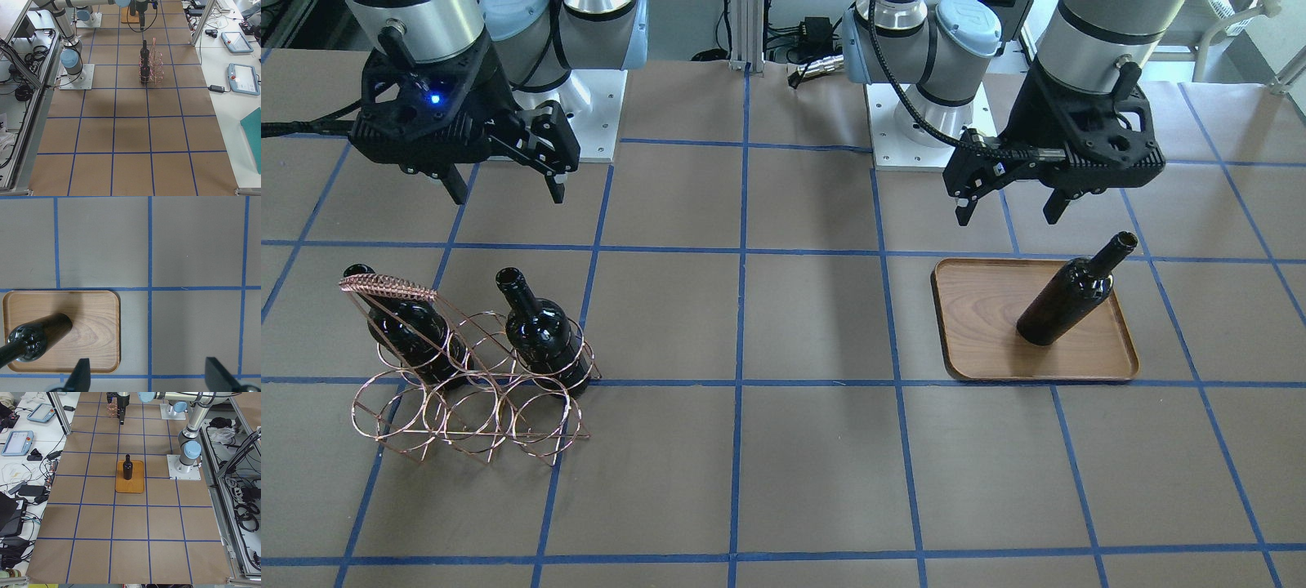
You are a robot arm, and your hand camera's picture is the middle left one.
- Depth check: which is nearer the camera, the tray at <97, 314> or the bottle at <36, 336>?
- The bottle is nearer the lens.
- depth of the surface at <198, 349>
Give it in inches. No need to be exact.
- Its depth is about 20in.
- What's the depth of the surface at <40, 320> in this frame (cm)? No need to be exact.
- About 40cm from the camera.
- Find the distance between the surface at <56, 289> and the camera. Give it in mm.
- Roughly 507mm.
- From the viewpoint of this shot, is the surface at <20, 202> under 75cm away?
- yes
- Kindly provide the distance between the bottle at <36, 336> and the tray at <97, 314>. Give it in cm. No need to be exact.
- I get 18cm.
